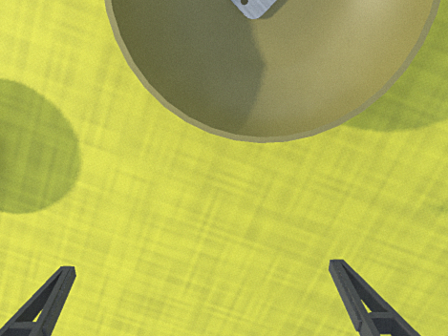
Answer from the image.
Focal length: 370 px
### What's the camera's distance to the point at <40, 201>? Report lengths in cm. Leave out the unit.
23.4

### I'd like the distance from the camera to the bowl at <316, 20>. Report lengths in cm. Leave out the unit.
18.5

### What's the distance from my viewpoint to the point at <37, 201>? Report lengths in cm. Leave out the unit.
23.4

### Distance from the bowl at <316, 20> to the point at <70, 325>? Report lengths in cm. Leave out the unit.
26.4

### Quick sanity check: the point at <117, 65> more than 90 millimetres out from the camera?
Yep.

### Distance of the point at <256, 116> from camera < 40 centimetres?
Yep.

